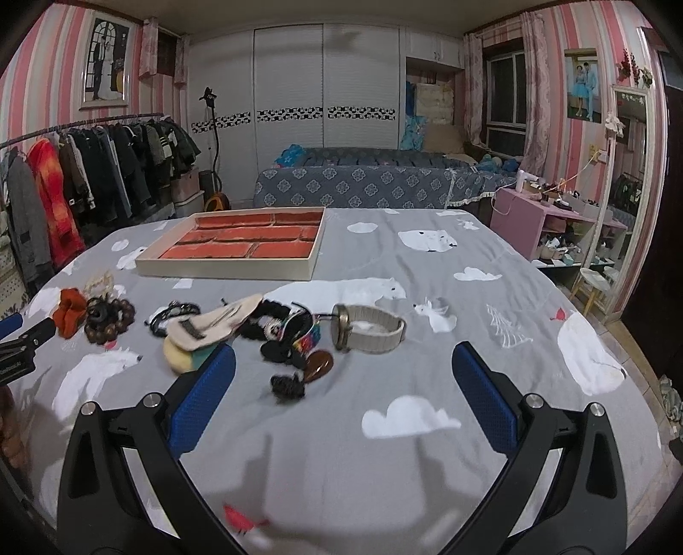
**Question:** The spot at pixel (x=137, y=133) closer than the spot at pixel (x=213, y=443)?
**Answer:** no

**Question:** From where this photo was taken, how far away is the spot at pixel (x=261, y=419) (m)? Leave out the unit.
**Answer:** 0.179

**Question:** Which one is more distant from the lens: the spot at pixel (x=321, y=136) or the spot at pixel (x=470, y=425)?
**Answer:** spot at pixel (x=321, y=136)

